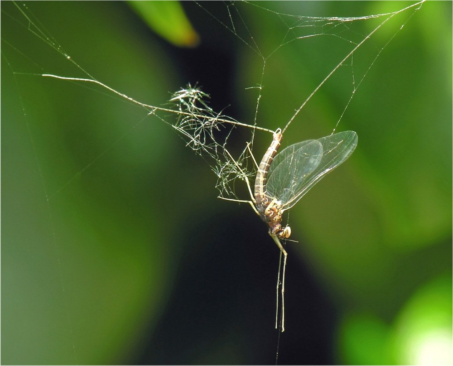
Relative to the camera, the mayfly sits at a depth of 3.9 cm.
